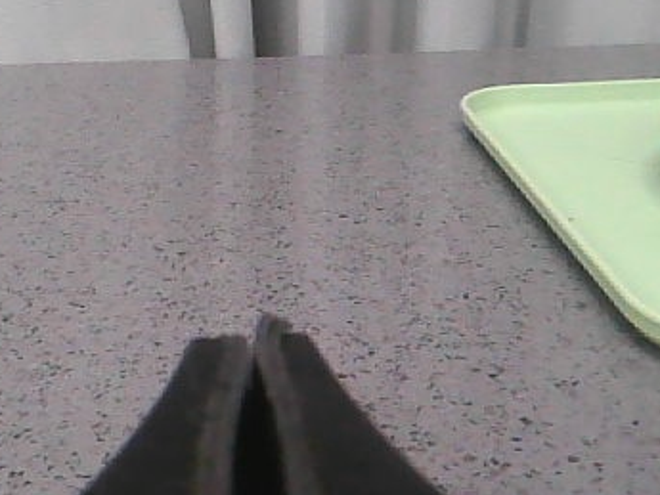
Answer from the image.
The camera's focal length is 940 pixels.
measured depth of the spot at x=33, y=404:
11 inches
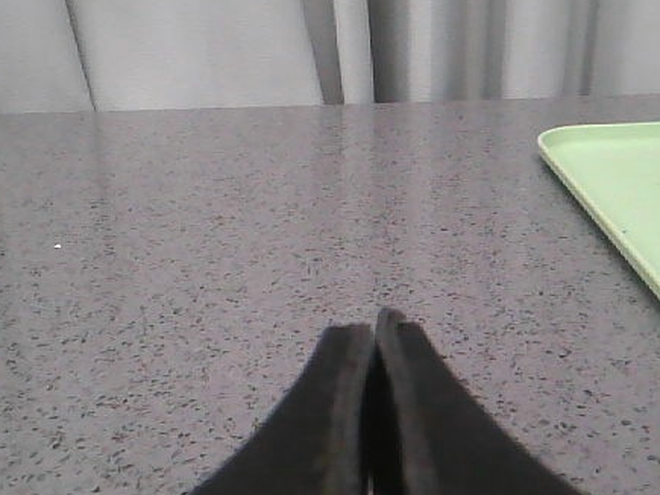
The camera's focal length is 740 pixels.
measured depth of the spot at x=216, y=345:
12 inches
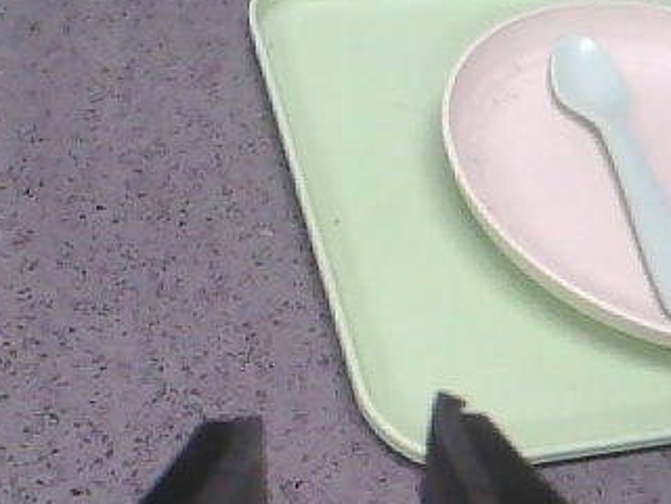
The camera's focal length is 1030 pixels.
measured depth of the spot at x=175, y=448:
13 inches
